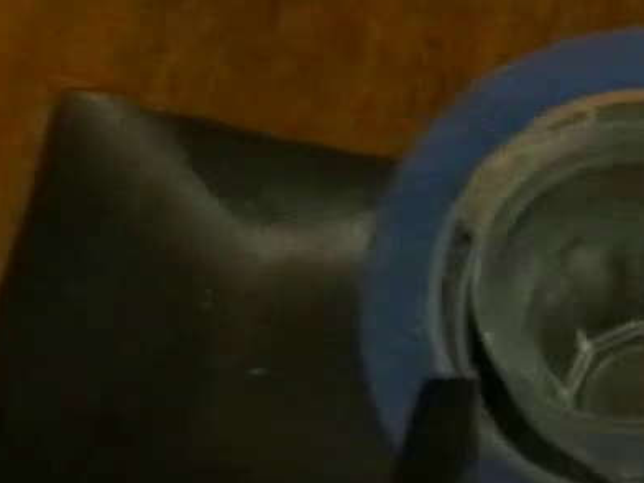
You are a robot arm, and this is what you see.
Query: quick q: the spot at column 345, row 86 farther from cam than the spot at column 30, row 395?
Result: Yes.
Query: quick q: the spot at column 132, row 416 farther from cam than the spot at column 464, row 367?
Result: Yes.
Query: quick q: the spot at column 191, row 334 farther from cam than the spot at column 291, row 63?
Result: No.
